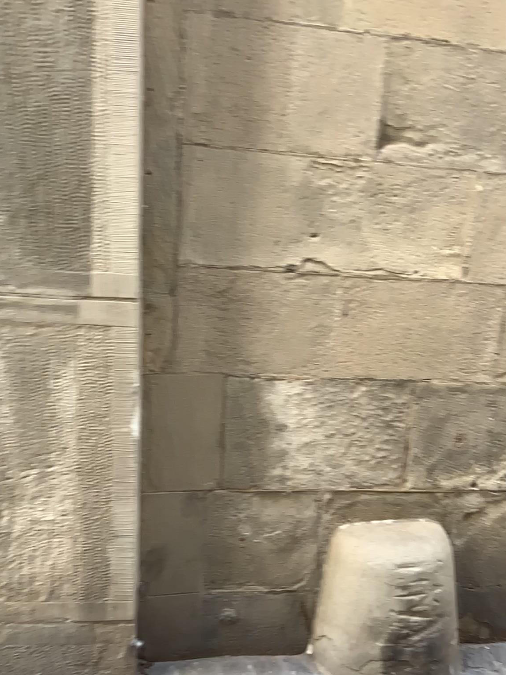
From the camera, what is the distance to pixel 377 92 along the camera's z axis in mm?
1841

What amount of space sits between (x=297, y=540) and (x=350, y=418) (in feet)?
1.34

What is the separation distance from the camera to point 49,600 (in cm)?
192

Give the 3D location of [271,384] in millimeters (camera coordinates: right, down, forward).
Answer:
(52, 133, 1980)

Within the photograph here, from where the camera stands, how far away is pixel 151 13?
67.3 inches

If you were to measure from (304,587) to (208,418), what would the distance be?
0.63 meters

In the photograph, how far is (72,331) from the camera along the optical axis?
1757mm

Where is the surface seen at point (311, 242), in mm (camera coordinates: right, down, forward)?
(157, -256, 1902)

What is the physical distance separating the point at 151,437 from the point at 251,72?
3.27 feet

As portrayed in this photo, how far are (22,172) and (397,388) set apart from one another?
3.78 ft

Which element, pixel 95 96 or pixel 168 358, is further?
pixel 168 358

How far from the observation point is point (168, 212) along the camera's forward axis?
183cm

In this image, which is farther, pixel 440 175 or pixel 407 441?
pixel 407 441

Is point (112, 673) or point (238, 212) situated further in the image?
point (112, 673)

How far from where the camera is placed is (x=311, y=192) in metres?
1.87

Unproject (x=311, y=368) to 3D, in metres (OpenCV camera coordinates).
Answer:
(0.16, 0.09, 1.99)

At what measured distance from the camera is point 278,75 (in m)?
1.79

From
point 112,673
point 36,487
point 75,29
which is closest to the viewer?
point 75,29

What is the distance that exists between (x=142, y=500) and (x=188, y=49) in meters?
1.20

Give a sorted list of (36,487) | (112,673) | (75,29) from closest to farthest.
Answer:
(75,29) < (36,487) < (112,673)

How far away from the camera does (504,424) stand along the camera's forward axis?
2.12 meters

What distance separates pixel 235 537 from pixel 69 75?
1309 mm

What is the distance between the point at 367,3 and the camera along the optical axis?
179cm
